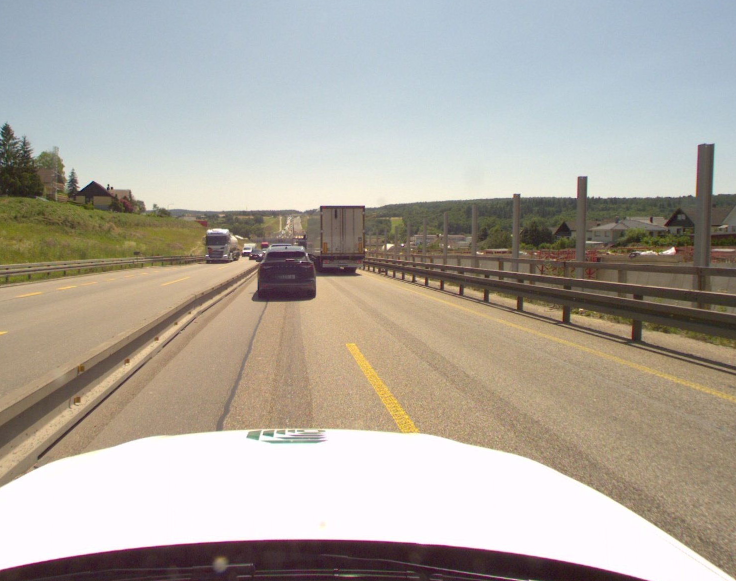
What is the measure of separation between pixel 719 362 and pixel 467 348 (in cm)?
303

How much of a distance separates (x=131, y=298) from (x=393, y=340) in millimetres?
10150

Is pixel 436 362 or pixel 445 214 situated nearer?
pixel 436 362

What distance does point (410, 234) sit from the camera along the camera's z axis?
43208mm

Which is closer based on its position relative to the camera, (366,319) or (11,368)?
(11,368)

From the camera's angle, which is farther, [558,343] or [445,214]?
[445,214]

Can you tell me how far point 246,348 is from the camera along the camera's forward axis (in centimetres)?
728

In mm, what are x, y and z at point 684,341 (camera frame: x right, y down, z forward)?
(4898, 746, 8920)

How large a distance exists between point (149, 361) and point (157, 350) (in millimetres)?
482

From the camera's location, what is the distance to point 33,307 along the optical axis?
40.1ft

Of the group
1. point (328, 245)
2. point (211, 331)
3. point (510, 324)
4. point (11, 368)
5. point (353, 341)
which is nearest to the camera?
point (11, 368)

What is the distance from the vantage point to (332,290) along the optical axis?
17625 mm

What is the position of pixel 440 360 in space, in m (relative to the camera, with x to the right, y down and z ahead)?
(0.90, 0.92, 6.95)

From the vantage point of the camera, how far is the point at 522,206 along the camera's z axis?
23.4m

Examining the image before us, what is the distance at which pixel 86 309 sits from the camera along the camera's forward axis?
1171 centimetres

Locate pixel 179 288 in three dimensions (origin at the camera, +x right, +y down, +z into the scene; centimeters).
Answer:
(-774, -7, 1883)

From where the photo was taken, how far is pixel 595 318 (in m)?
11.5

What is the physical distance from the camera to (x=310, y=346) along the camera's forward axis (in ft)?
24.5

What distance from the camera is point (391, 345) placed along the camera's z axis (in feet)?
25.5

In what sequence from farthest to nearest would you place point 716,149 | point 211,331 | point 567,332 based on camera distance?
point 716,149 > point 567,332 > point 211,331

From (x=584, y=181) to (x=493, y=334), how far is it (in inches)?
466

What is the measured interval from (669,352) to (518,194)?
650 inches

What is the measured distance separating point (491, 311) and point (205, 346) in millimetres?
7207
